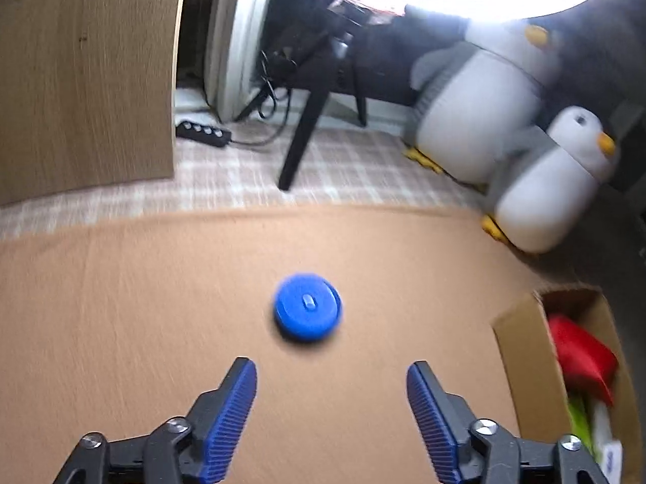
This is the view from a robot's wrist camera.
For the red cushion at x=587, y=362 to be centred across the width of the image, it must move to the left.
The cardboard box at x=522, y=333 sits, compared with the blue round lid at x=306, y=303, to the right in the photo.
